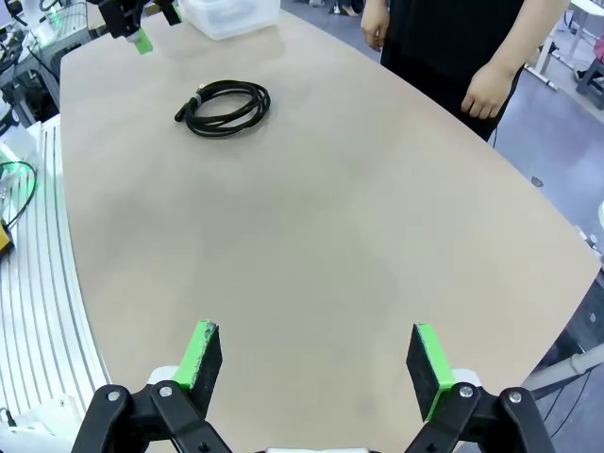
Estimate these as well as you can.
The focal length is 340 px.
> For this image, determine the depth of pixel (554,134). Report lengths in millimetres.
1862mm
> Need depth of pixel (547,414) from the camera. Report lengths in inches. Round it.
38in
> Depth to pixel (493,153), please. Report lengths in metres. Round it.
0.46m
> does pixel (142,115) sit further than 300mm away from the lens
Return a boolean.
true
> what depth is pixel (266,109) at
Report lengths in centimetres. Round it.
50cm
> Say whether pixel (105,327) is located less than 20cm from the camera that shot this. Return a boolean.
false
